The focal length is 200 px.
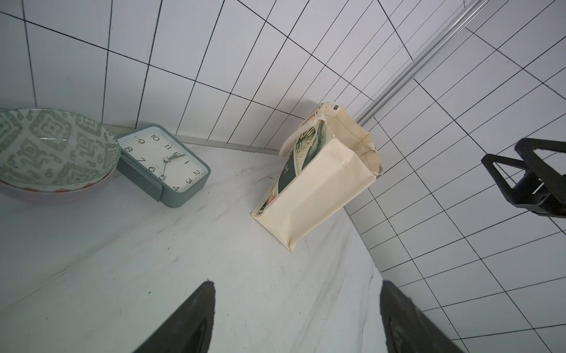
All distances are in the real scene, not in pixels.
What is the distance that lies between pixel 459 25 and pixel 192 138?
2.648 ft

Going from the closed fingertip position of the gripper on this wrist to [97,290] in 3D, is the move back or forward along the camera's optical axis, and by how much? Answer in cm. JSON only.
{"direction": "forward", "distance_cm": 15.8}

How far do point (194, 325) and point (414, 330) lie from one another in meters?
0.08

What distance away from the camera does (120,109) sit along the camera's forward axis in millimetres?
387

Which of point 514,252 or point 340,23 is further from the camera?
point 514,252

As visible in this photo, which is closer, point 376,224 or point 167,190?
point 167,190

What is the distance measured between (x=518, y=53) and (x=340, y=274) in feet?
2.31

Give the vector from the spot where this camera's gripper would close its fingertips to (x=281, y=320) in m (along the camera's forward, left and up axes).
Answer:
(0.283, 0.021, -0.205)

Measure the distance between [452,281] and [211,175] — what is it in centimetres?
72.6

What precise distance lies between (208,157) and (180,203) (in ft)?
0.48

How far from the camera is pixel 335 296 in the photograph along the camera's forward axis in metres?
0.49

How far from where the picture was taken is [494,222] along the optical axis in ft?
1.72

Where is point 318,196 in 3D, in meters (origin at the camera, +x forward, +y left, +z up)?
(0.415, -0.054, -0.039)

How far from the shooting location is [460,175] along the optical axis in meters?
0.57

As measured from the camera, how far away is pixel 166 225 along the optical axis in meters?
0.34

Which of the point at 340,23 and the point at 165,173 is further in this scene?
the point at 340,23

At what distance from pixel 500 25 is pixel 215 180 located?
2.728 feet

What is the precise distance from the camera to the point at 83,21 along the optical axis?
280 millimetres

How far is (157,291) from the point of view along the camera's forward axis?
0.944ft

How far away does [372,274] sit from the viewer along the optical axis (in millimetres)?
640

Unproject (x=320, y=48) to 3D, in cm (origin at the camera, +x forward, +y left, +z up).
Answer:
(47.5, -6.7, 28.9)

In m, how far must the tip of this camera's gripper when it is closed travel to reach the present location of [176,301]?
0.29

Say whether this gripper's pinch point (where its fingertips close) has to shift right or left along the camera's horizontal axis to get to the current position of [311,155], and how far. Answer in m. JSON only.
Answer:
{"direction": "right", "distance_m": 0.037}

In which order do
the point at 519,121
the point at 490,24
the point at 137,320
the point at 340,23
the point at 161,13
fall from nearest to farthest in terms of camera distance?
1. the point at 137,320
2. the point at 161,13
3. the point at 340,23
4. the point at 519,121
5. the point at 490,24

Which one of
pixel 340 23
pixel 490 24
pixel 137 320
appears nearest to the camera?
pixel 137 320

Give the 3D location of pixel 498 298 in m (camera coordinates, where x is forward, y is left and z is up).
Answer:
(0.516, -0.535, -0.297)

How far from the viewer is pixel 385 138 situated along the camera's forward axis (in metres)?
0.73
